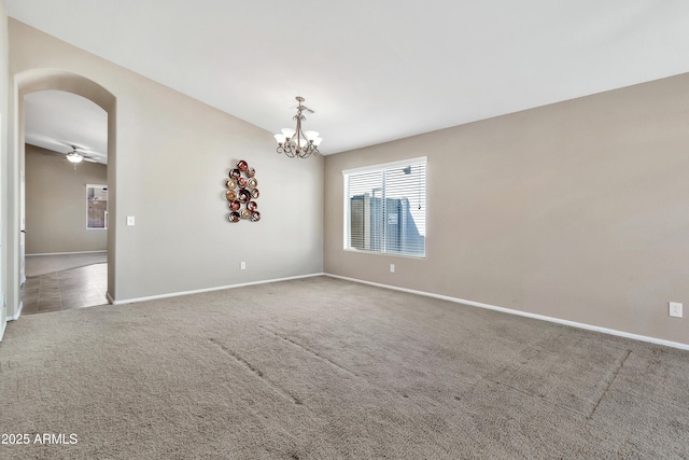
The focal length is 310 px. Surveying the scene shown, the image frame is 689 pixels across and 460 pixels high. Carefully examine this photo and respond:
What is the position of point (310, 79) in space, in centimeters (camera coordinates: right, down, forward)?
(-39, -175, 363)

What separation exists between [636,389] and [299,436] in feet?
7.34

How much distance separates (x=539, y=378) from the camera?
7.30ft

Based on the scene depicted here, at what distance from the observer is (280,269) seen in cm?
572

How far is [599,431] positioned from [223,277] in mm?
4679

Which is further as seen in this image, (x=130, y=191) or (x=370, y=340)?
(x=130, y=191)

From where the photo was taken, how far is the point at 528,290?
371cm

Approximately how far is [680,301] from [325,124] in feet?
14.7

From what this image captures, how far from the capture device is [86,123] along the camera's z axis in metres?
5.91

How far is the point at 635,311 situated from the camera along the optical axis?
3.03 metres

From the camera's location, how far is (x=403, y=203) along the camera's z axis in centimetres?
507

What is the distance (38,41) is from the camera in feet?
11.3

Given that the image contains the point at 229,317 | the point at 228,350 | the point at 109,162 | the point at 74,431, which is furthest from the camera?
the point at 109,162

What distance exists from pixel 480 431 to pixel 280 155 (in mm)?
5031

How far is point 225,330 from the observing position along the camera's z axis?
10.4 feet

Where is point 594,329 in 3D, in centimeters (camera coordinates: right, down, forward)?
(259, 102, 323)

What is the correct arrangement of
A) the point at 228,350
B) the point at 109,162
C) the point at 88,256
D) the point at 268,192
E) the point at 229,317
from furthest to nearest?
the point at 88,256, the point at 268,192, the point at 109,162, the point at 229,317, the point at 228,350

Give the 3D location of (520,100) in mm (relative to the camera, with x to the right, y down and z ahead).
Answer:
(1976, -1450, 3514)

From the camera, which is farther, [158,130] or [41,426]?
[158,130]

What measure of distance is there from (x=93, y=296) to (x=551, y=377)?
18.2 feet

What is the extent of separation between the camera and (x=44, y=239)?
29.0 feet

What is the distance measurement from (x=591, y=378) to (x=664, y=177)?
2064mm

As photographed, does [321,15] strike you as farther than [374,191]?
No
